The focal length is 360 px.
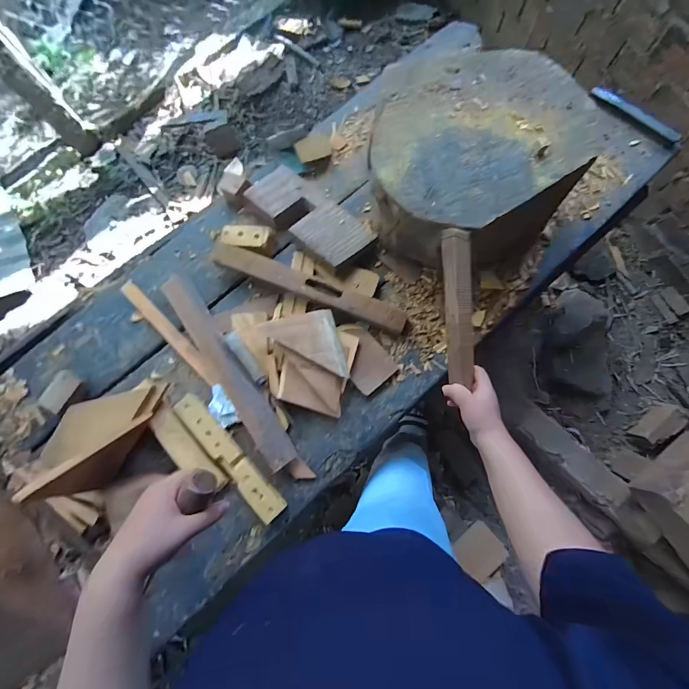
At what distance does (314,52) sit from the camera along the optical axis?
5.480 ft

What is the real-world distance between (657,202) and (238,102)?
172.0 centimetres

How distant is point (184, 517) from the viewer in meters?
0.368

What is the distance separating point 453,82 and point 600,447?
1.235 m

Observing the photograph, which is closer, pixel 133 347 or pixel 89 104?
pixel 133 347

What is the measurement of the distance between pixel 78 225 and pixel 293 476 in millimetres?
1474

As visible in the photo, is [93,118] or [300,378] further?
[93,118]

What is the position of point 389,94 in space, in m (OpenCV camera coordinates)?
(0.085, -0.468, 0.671)

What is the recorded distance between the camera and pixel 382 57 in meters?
1.703

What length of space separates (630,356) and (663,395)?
0.544ft

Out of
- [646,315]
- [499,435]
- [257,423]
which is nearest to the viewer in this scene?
[499,435]

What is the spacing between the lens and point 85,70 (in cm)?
165.7

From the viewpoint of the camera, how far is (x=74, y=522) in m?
0.651

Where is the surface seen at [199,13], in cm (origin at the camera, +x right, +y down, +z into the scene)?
(-64.2, -146.5, 158.4)

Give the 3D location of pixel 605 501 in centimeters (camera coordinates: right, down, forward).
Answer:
(79.9, 48.0, 109.5)

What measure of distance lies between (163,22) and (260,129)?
76.7cm

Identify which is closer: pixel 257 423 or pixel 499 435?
pixel 499 435

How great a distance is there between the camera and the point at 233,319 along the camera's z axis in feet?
2.502

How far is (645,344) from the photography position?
52.64 inches

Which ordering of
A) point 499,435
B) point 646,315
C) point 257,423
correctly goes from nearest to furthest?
point 499,435
point 257,423
point 646,315

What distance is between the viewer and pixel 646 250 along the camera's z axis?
140.6 cm

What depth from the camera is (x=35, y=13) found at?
142.1cm

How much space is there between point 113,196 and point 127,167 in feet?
0.457
